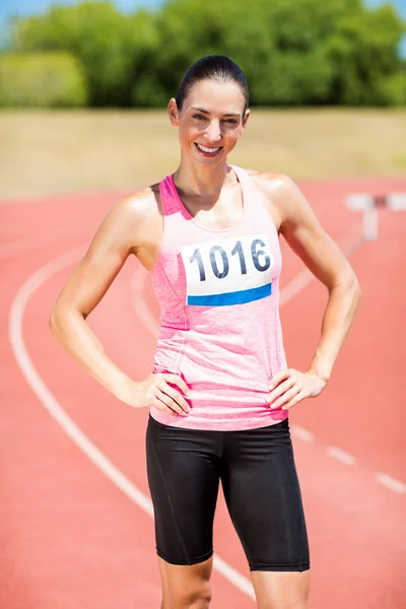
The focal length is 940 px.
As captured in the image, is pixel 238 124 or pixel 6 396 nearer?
pixel 238 124

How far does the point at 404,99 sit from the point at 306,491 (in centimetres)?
6659

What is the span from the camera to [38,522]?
19.0ft

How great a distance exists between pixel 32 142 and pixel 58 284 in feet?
92.5

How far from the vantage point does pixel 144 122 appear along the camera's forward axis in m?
49.8

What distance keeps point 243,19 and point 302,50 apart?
5.06 metres

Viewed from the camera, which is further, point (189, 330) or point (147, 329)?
point (147, 329)

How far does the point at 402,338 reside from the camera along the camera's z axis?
418 inches

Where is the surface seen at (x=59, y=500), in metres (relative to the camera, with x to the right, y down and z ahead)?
(-0.94, 1.29, 6.14)

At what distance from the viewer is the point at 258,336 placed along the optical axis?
2592 millimetres

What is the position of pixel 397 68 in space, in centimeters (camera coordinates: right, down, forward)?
(1481, -1798, 7131)

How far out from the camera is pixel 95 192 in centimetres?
3294

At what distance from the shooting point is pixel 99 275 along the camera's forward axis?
2.69m

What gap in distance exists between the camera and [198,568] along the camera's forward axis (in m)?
2.72

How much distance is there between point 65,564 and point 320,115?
177ft

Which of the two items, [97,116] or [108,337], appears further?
[97,116]

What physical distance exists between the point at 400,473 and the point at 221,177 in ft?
14.0

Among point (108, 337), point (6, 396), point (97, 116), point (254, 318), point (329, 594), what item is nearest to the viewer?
point (254, 318)

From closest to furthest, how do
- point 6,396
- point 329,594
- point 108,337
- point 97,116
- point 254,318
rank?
point 254,318
point 329,594
point 6,396
point 108,337
point 97,116

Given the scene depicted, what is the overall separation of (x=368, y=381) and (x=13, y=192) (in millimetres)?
25376

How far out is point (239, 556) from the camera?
210 inches

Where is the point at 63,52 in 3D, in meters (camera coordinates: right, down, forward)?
(-10.10, -18.24, 67.69)

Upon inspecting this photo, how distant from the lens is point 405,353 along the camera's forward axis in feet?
32.5
